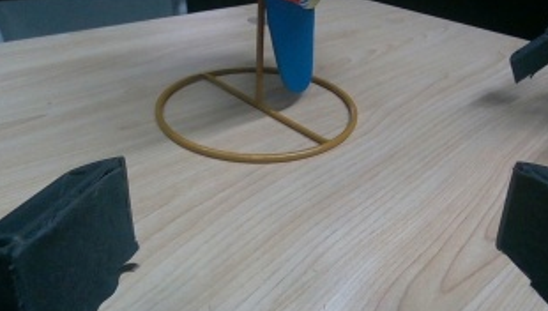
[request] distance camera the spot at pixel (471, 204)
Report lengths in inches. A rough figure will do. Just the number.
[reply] 9
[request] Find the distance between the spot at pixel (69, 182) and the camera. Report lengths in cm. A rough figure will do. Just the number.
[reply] 8
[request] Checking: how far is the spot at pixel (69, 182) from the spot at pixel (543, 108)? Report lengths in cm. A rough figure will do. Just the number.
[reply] 39
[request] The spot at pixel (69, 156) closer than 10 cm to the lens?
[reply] No.
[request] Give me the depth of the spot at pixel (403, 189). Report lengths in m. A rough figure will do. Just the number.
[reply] 0.23
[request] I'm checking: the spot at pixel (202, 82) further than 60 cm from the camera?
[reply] No.
